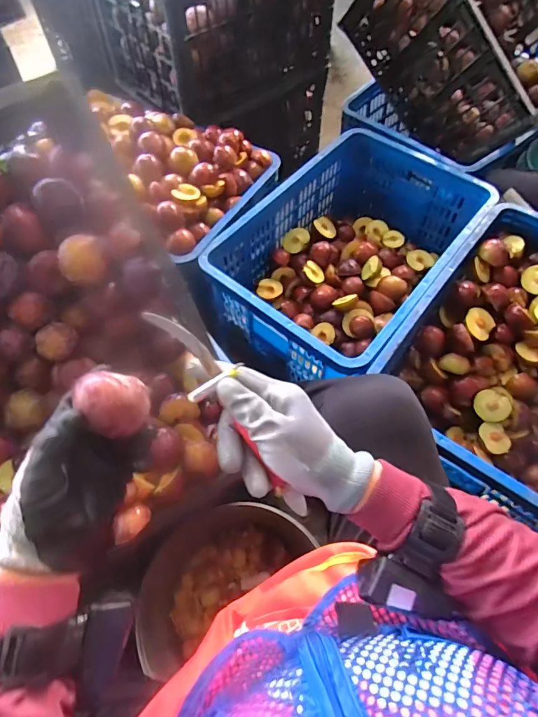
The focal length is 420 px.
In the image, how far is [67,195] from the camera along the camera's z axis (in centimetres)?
48.5

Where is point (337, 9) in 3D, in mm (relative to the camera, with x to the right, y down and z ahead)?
(305, -1553, 1866)

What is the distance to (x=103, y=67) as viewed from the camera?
1.131 meters

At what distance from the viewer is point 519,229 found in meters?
0.843

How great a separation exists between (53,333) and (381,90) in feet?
3.341

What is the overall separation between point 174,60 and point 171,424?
2.557 ft

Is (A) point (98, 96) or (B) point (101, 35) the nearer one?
(A) point (98, 96)

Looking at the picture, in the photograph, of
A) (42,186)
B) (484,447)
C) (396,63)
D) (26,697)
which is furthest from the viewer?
(396,63)

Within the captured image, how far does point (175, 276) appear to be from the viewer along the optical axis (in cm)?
75.0

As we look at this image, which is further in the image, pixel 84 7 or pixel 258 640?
pixel 84 7

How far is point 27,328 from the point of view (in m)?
0.499

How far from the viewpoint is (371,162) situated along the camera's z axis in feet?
3.175

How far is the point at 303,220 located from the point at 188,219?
33.7 cm

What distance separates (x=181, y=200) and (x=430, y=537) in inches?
26.33

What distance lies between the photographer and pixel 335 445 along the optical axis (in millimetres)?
326

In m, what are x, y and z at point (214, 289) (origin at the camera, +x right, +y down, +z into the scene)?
(-0.104, -0.131, 0.793)

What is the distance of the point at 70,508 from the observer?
32.2 centimetres

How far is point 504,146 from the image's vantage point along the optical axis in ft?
2.894

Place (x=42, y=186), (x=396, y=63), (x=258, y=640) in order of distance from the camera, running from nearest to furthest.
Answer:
(x=258, y=640)
(x=42, y=186)
(x=396, y=63)

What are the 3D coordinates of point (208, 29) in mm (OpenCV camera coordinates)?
(-120, -652, 831)

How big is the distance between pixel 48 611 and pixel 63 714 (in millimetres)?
65

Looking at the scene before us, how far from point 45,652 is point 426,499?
29.1 centimetres
